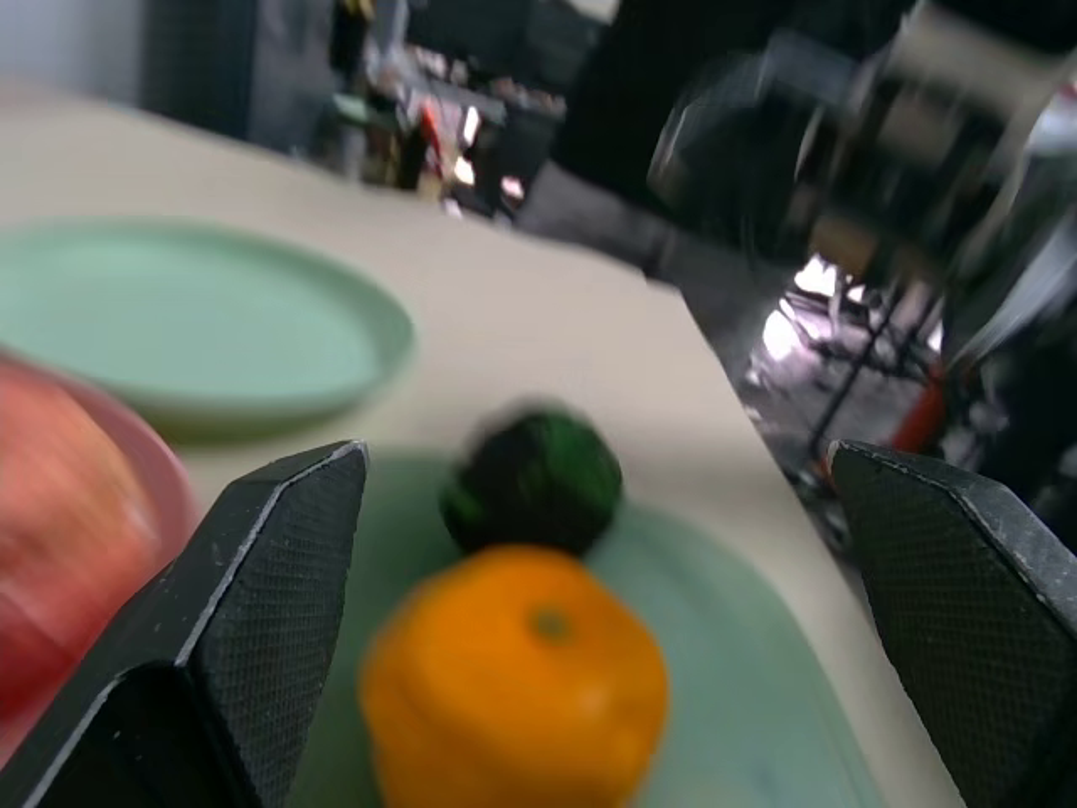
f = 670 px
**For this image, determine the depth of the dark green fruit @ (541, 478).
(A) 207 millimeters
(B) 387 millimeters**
A

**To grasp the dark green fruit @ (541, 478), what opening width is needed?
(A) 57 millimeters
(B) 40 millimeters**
A

